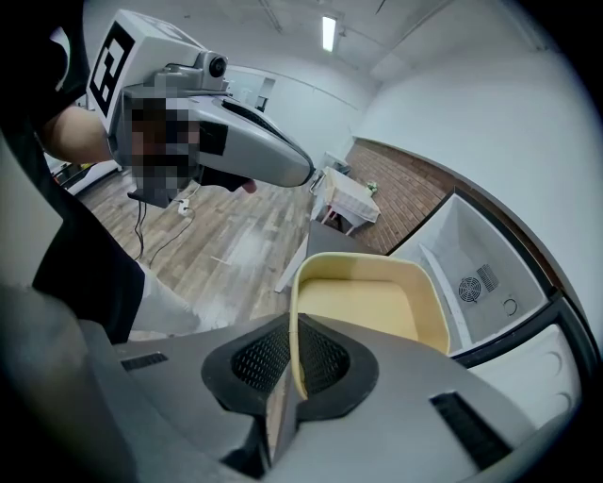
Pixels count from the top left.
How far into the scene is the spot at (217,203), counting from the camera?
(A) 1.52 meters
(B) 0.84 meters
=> (A)
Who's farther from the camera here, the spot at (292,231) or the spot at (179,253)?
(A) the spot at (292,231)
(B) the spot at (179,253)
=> (A)
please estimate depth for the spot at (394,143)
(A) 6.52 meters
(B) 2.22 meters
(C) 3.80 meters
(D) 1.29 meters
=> (D)
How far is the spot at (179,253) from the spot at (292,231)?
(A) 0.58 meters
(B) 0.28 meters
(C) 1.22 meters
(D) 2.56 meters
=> (C)
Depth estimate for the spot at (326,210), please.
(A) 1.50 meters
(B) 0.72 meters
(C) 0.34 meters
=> (A)
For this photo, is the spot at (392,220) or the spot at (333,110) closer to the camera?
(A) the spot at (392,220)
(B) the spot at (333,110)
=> (A)
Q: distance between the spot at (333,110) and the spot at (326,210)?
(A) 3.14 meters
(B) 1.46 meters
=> (A)
